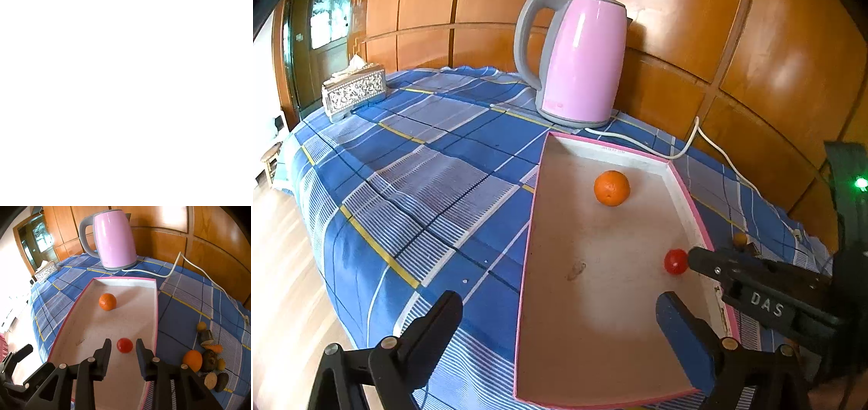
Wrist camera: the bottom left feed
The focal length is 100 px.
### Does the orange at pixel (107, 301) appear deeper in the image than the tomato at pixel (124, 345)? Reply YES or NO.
YES

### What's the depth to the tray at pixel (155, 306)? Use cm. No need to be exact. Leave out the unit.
18

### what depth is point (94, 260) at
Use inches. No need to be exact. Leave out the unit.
18

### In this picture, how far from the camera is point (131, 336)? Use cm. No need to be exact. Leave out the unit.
17

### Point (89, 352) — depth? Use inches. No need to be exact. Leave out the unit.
6

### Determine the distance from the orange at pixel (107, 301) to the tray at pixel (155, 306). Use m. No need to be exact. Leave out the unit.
0.10

